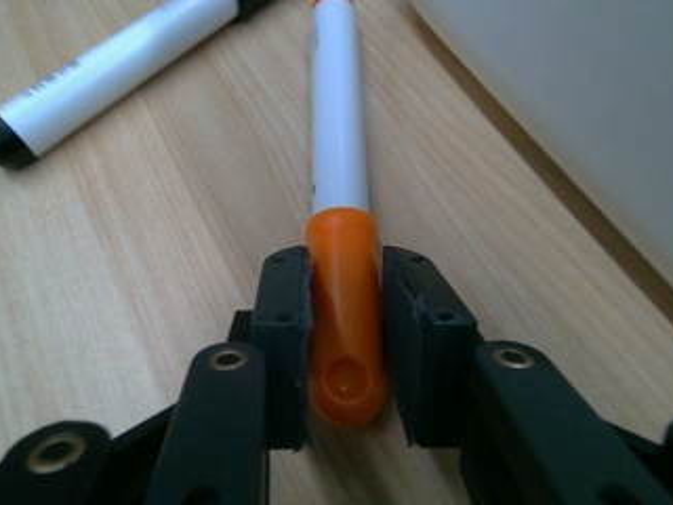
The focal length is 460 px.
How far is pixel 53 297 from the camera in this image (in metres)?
0.110

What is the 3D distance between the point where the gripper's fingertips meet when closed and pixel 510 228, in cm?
5.0

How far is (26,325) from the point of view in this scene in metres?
0.106

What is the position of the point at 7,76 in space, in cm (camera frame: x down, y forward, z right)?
(-5.7, 14.1, -10.8)

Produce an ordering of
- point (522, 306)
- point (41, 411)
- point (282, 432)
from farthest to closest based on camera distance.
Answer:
point (522, 306) → point (41, 411) → point (282, 432)

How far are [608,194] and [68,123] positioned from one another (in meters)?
0.150

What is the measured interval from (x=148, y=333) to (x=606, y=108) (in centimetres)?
12.0

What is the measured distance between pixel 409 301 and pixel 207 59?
0.385 ft

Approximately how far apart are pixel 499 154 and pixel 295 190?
0.203 ft

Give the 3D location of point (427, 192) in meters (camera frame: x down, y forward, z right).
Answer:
(-0.017, 0.132, 0.026)

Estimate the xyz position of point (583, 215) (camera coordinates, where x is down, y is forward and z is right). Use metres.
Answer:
(-0.010, 0.132, 0.068)

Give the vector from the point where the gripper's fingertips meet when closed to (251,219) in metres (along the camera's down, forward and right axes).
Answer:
(-0.015, 0.011, -0.025)

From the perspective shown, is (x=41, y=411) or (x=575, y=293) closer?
(x=41, y=411)

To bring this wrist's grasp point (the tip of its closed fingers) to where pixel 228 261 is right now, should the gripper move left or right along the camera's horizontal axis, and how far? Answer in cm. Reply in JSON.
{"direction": "left", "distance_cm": 3.0}

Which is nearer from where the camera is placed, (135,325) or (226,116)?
(135,325)

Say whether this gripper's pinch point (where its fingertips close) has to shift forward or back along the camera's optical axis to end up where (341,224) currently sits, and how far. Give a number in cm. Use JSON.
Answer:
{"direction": "back", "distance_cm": 1.9}

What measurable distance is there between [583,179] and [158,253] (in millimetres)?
114

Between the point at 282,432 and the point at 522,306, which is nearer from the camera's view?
the point at 282,432

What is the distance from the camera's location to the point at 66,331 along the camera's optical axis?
106 mm

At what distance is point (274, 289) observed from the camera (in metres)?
0.079

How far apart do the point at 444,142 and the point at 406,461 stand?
3.55 inches

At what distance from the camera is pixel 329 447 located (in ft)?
0.316

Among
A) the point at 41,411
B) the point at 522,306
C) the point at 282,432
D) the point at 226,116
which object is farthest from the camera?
the point at 226,116

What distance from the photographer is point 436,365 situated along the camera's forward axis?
73 millimetres

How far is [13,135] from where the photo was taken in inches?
4.72

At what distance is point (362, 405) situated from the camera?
8.2 cm

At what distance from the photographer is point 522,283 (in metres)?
0.121
